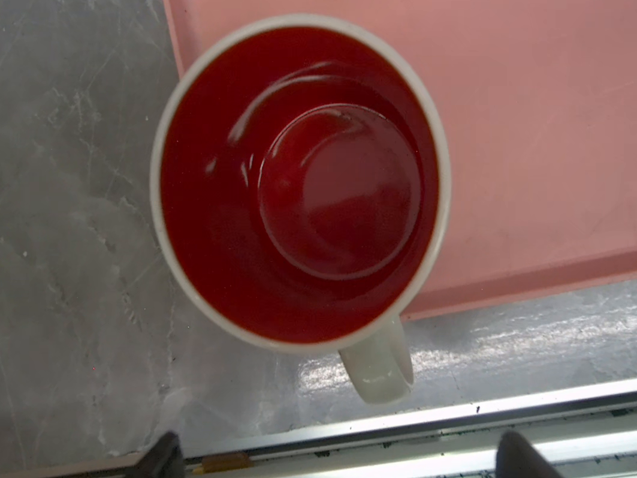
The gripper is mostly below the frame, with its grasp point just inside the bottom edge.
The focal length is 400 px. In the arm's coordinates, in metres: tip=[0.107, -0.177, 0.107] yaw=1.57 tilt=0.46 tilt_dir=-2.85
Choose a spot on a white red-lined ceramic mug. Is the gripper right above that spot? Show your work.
White red-lined ceramic mug: at (302, 179)
Spot straight below the gripper: (352, 396)
Gap right in the image ≈ -0.028 m
Gap up in the image ≈ 0.069 m
Image right, in the arm's axes = (cos(yaw), sin(yaw)) = (cos(1.57), sin(1.57)) = (0.001, 1.000)
Image up, in the arm's axes = (-sin(yaw), cos(yaw)) = (-1.000, 0.001)
Move = gap right × image right + gap up × image up = -0.028 × (0.001, 1.000) + 0.069 × (-1.000, 0.001) = (-0.069, -0.028) m
Goal = tip + move = (0.107, -0.177) + (-0.069, -0.028) = (0.038, -0.205) m
Distance to move = √((-0.069)² + (-0.028)²) = 0.074 m
Lined up (within 0.02 m)? 0.074 ≥ 0.02, so no
